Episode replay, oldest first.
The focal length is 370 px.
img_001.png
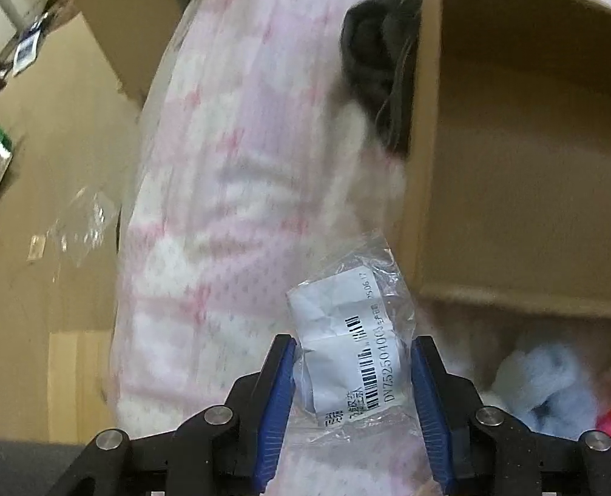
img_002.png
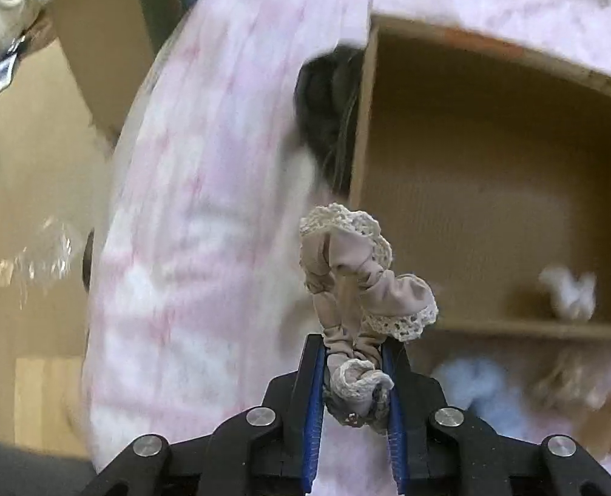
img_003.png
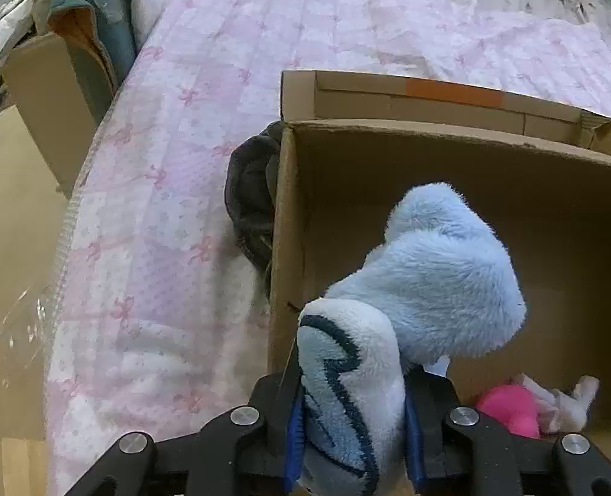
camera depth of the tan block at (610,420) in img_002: 19.9 cm
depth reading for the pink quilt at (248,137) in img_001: 28.0 cm
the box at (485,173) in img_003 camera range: 19.8 cm
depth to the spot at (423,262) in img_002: 28.9 cm
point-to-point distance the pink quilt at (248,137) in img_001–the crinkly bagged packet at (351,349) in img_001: 21.6 cm
